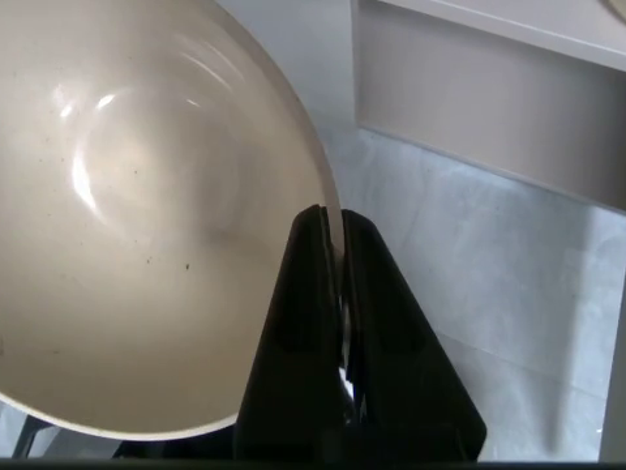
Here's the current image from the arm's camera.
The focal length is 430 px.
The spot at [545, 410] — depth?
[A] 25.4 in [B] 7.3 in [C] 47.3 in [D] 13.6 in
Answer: [A] 25.4 in
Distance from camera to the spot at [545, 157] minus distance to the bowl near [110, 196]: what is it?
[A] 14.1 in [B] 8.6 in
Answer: [A] 14.1 in
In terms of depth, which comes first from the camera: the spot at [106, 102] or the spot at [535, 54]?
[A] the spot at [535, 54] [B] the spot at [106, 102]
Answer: [B] the spot at [106, 102]
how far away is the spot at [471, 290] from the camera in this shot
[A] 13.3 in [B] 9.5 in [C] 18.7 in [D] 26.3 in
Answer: [D] 26.3 in
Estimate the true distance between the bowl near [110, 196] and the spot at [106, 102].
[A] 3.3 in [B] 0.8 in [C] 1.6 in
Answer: [C] 1.6 in
